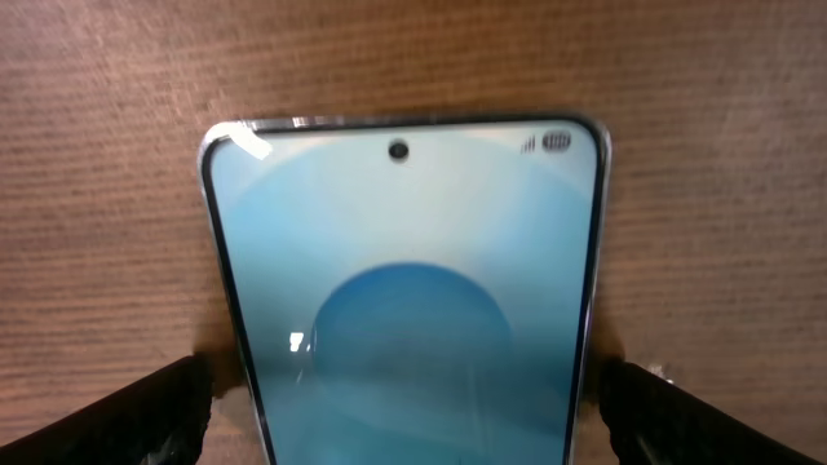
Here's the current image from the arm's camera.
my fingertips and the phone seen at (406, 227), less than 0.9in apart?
nope
